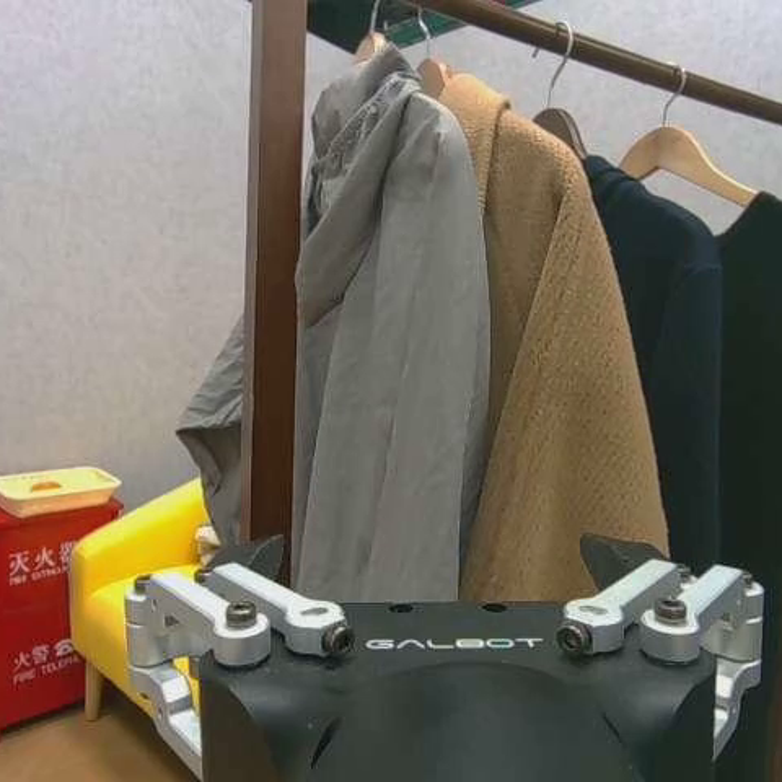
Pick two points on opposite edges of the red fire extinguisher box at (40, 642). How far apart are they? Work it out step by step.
True size ≈ 54.2 cm
Opposite edges: (40, 517), (40, 714)
Size in the image = 714 - 517 = 197 px
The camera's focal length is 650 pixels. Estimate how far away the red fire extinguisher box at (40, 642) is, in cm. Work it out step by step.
Depth = focal length · true size / size in the image = 650 · 54.2 / 197 = 178.8 cm
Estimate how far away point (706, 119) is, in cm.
172.0
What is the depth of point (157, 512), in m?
1.824
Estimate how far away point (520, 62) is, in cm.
211.4
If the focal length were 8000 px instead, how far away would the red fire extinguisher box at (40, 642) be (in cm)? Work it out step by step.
Depth = focal length · true size / size in the image = 8000 · 54.2 / 197 = 2201.0 cm
